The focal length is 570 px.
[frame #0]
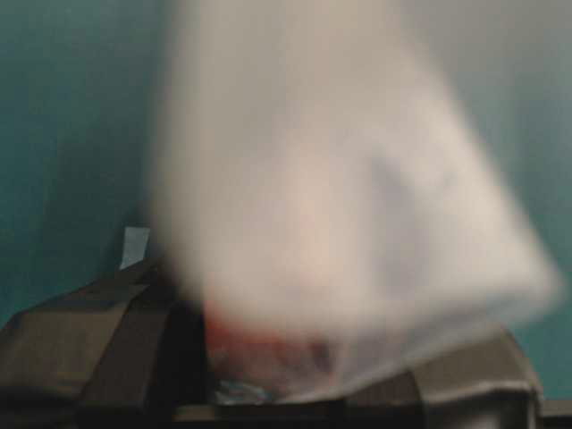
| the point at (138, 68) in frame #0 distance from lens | 0.178m. |
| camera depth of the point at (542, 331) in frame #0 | 0.149m. |
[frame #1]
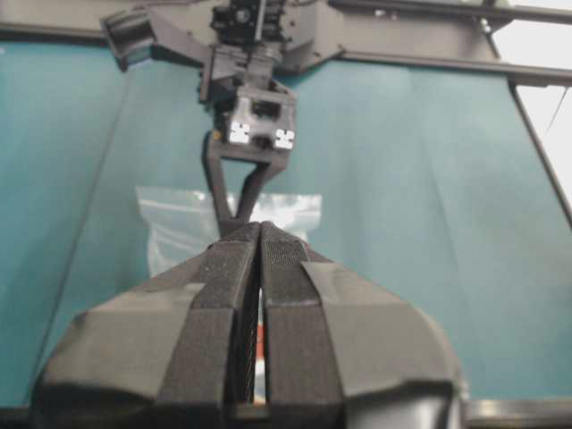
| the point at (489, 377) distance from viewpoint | 0.392m. |
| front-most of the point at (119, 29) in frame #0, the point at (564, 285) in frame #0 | The point at (564, 285) in frame #0. |
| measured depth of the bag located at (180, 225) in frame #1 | 0.474m. |
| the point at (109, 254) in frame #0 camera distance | 0.159m. |
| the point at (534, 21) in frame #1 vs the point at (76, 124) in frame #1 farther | The point at (534, 21) in frame #1. |
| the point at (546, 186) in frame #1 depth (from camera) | 0.548m. |
